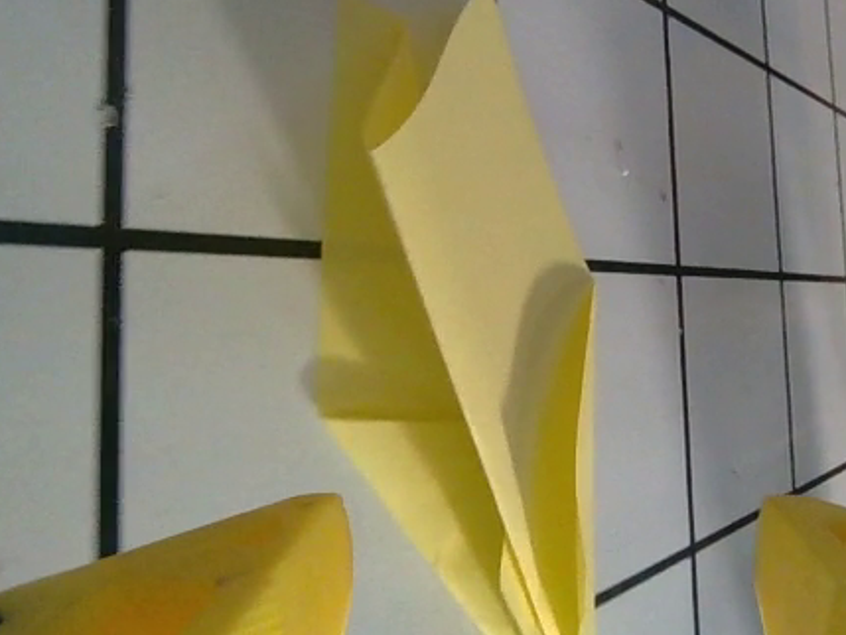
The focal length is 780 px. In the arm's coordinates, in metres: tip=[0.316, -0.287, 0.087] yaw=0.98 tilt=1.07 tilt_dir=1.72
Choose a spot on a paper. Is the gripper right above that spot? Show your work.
Paper: pixel (474, 365)
Where the gripper would land: (200, 483)
Gap right in the image ≈ 0.070 m
Gap up in the image ≈ 0.023 m
Image right, in the arm's axes = (cos(yaw), sin(yaw)) = (cos(0.98), sin(0.98)) = (0.557, 0.830)
Image up, in the arm's axes = (-sin(yaw), cos(yaw)) = (-0.830, 0.557)
Move = gap right · image right + gap up · image up = 0.070 · (0.557, 0.830) + 0.023 · (-0.830, 0.557) = (0.020, 0.071) m
Goal = tip + move = (0.316, -0.287) + (0.020, 0.071) = (0.336, -0.216) m
Distance to move = √(0.020² + 0.071²) = 0.074 m
Lined up (within 0.02 m)? 0.074 ≥ 0.02, so no
